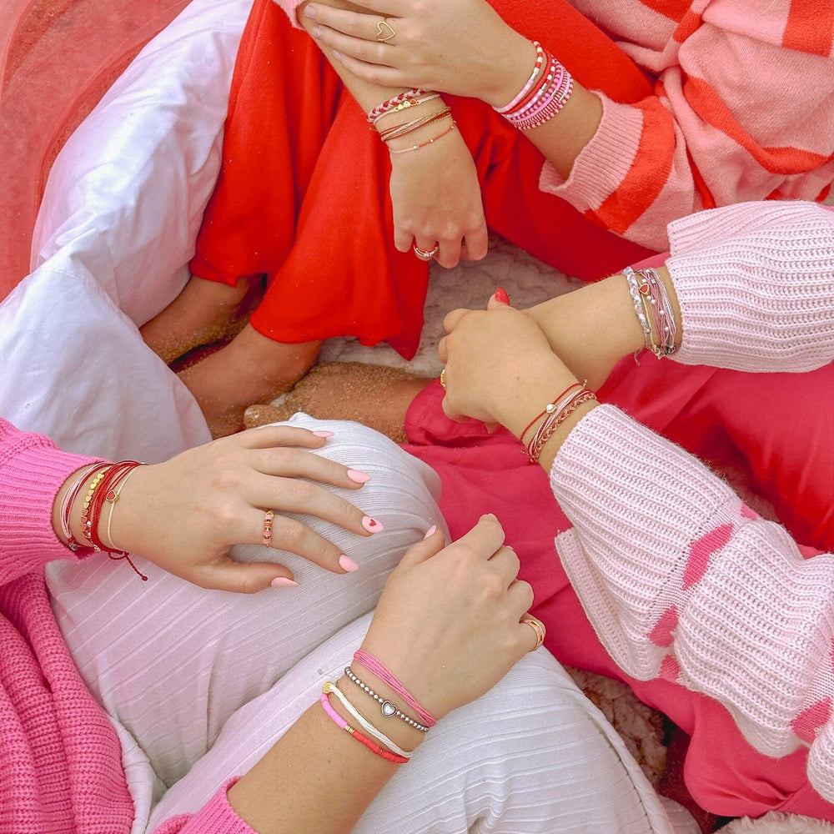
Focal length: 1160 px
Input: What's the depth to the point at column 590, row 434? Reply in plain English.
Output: From the lens, the point at column 590, row 434 is about 75.9 centimeters away.
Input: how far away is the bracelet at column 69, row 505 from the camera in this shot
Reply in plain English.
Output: In this image, the depth of the bracelet at column 69, row 505 is roughly 76.1 centimeters.
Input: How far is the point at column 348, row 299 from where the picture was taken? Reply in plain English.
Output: From the viewpoint of this photo, the point at column 348, row 299 is 100.0 centimeters away.
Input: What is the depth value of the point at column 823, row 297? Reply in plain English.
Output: The point at column 823, row 297 appears at a camera distance of 77.6 centimeters.
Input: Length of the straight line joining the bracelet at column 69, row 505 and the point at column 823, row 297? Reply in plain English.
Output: The distance separating the bracelet at column 69, row 505 and the point at column 823, row 297 is roughly 51.7 centimeters.
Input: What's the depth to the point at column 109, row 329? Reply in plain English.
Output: The distance between the lens and the point at column 109, row 329 is 90.2 centimeters.
